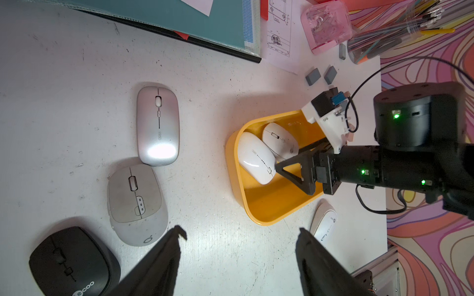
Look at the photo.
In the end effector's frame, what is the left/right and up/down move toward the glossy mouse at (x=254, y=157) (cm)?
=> Right 3.1 centimetres, down 6.6 centimetres
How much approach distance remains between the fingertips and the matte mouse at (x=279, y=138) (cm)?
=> Approximately 24.5 centimetres
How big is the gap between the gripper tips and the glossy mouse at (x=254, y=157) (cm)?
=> Approximately 21.1 centimetres
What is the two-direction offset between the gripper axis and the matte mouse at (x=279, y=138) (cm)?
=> Right 8.5 centimetres, down 5.3 centimetres
